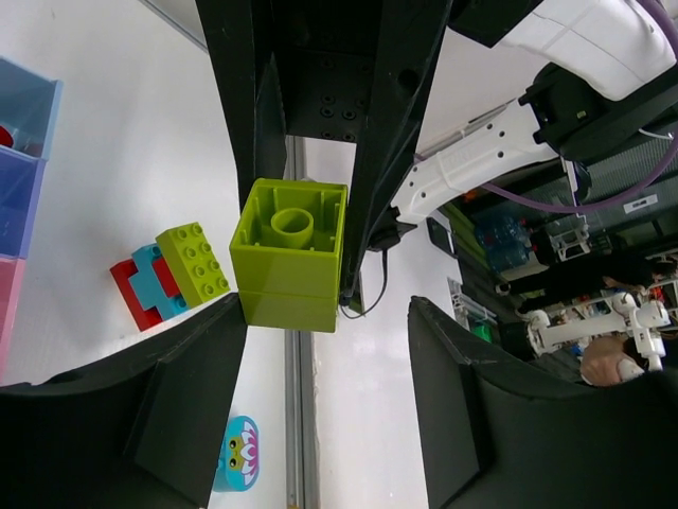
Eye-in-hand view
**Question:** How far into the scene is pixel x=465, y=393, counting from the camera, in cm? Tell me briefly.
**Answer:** I'd say 7.4 cm.

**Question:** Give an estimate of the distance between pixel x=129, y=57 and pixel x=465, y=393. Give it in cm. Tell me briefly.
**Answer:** They're about 53.9 cm apart.

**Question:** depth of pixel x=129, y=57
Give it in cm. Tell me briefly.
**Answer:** Around 47.1 cm.

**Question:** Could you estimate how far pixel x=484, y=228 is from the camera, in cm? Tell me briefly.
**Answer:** It's 420.6 cm away.

